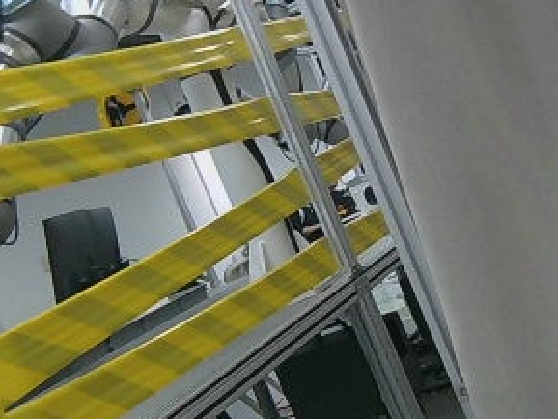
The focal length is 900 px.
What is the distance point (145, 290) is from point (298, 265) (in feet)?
1.639

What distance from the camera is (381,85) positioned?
849 millimetres

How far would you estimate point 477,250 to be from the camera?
2.753 feet

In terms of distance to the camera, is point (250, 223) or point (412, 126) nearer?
point (412, 126)

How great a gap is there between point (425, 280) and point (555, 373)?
0.178 meters

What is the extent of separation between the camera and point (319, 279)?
79.69 inches

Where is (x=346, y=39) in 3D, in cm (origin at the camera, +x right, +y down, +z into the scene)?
(6.9, -17.5, 91.8)

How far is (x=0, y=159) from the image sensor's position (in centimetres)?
139.8

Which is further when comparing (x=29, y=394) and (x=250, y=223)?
(x=250, y=223)

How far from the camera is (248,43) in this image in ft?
6.954

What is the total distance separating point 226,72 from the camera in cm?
216.2

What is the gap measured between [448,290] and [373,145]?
17.4 centimetres

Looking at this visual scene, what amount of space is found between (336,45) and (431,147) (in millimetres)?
159

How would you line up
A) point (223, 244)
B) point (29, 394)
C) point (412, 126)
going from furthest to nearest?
point (223, 244) > point (29, 394) > point (412, 126)

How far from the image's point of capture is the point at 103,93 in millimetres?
1655

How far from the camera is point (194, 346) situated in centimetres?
160.5

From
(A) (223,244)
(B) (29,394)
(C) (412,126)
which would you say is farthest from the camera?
(A) (223,244)

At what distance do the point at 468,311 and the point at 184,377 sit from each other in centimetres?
80.9

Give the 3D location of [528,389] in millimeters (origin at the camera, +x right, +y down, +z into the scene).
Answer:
(238, 173, 841)

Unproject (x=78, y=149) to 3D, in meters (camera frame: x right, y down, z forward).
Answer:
(-0.330, -0.100, 1.545)

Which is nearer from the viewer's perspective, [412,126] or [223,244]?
[412,126]

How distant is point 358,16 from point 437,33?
0.078 metres

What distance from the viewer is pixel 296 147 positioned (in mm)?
2080
